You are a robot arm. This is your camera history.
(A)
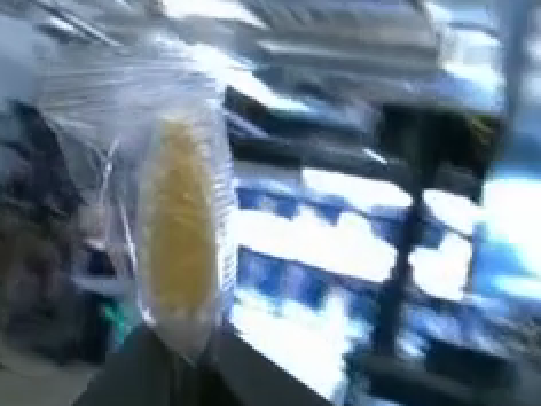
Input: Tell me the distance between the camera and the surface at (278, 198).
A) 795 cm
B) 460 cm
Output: B
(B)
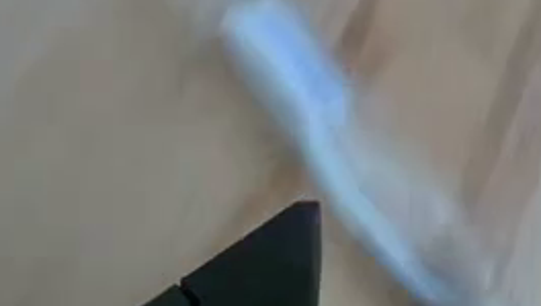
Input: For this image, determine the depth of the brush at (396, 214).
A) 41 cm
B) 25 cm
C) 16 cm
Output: C
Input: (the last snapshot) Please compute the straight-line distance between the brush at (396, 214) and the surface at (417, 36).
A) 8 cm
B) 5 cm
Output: B
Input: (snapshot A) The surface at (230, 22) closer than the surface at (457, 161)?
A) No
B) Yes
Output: A
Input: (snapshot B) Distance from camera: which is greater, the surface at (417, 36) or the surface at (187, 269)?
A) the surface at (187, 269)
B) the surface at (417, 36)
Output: B
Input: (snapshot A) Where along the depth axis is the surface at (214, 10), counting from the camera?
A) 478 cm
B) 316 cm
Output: A
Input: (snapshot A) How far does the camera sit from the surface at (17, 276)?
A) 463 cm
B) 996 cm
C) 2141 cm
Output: A
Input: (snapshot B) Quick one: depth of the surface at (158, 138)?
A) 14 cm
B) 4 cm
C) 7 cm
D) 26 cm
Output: A
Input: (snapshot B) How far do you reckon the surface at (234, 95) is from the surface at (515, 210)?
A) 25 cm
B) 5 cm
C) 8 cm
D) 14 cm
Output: C
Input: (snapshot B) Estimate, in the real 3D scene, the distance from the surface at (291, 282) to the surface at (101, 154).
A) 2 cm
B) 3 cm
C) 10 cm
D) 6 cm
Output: D
